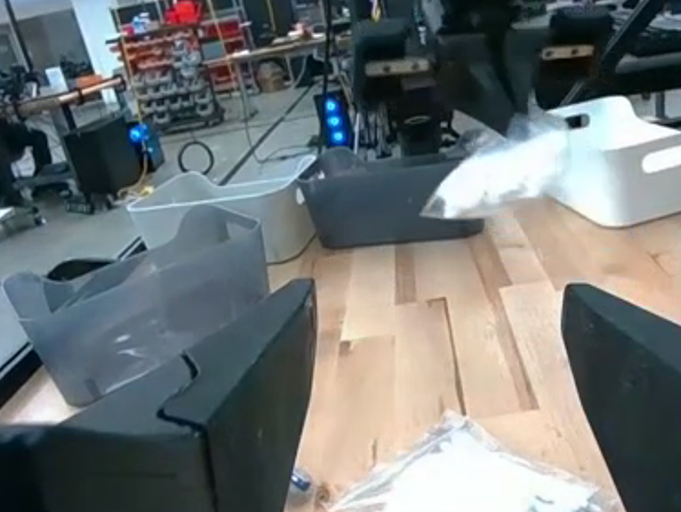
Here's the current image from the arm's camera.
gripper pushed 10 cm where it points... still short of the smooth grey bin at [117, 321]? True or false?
true
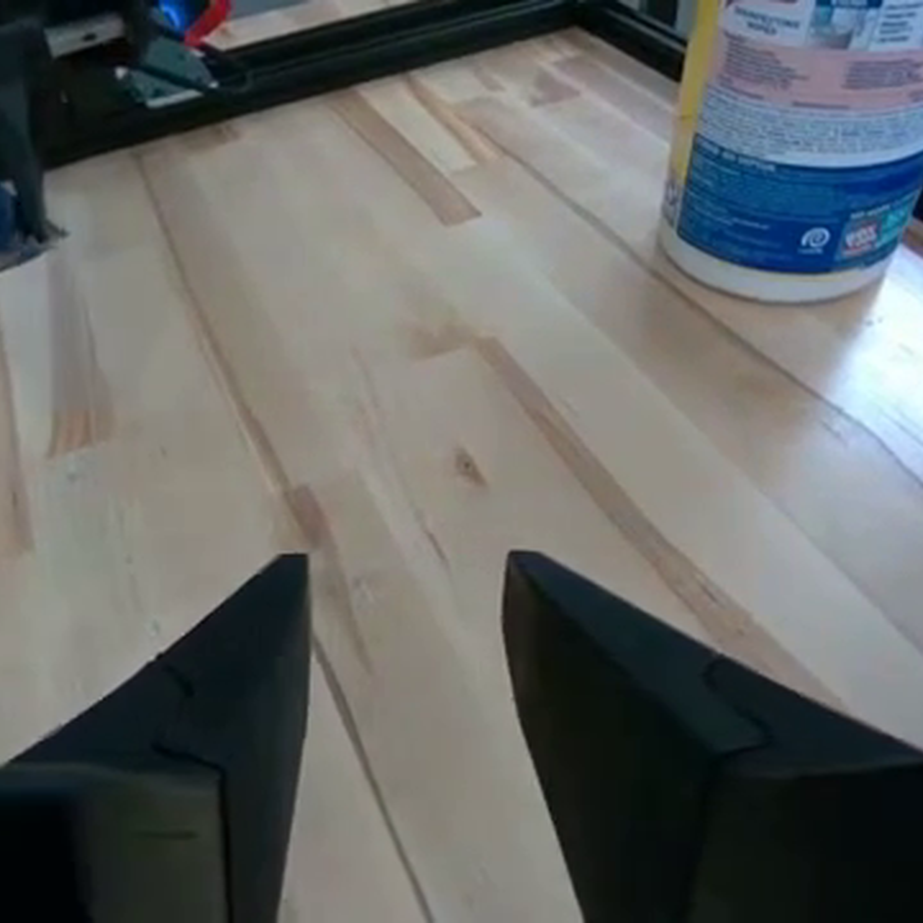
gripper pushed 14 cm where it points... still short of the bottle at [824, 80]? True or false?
true
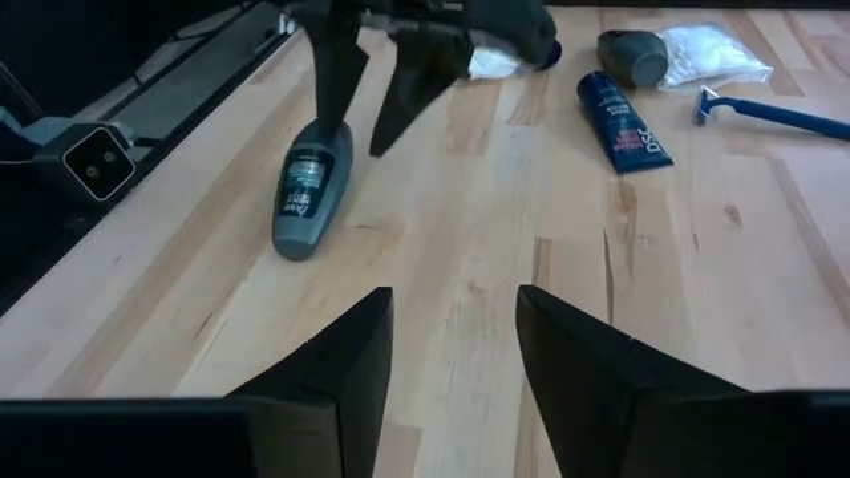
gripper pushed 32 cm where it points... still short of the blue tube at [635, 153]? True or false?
false
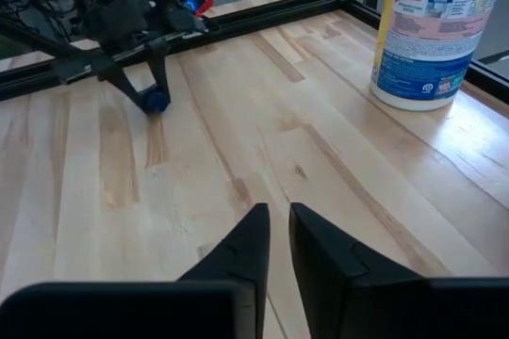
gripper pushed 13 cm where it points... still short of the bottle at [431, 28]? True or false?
true
